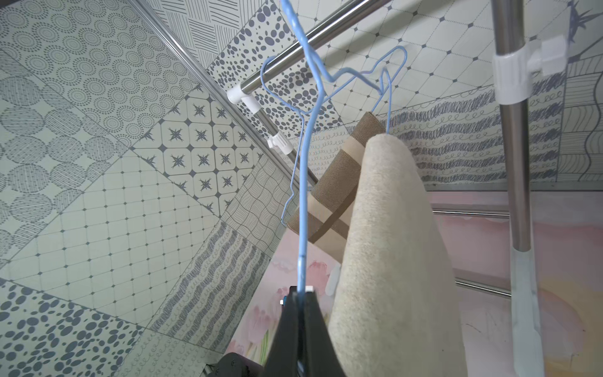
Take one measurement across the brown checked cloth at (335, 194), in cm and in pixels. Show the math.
Real span: about 28.6 cm
Edge pixels: (318, 247), (361, 118)
Apparent span = sqrt((361 - 318)^2 + (247 - 118)^2) = 136 px
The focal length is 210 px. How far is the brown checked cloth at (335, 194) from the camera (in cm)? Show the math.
Depth = focal length * real span / apparent span = 210 * 28.6 / 136 = 44.2 cm
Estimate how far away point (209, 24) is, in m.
0.579
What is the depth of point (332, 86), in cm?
54.9
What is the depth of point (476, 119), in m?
0.451
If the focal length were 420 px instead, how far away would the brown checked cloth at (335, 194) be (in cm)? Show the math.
Depth = focal length * real span / apparent span = 420 * 28.6 / 136 = 88.3 cm
